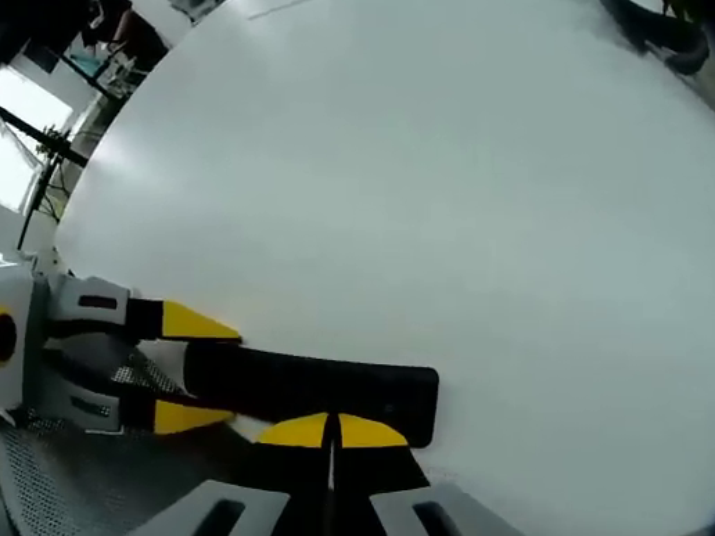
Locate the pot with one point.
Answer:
[643,21]

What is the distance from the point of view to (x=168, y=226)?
0.23m

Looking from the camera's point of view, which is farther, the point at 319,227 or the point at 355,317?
the point at 319,227

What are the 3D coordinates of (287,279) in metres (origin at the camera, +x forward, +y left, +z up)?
(0.172, 0.042, -0.007)

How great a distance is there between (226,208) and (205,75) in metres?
0.32

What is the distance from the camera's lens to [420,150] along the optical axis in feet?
0.57

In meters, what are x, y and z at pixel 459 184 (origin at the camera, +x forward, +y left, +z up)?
(0.157, -0.060, 0.048)

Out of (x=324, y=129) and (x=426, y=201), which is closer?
(x=426, y=201)

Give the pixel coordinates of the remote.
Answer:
(313,385)

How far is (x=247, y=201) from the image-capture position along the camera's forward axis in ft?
0.67

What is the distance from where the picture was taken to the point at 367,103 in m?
0.20

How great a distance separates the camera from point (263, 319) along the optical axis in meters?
0.17

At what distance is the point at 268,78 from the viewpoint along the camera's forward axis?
0.27 meters

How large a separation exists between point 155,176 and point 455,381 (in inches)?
14.33

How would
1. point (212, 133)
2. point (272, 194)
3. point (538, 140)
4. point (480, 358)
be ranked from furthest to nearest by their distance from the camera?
point (212, 133) > point (272, 194) > point (538, 140) > point (480, 358)

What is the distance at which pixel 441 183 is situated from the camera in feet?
0.53

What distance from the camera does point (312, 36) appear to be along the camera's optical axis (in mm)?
274

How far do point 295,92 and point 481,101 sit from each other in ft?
0.55

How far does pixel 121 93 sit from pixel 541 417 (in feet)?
7.68
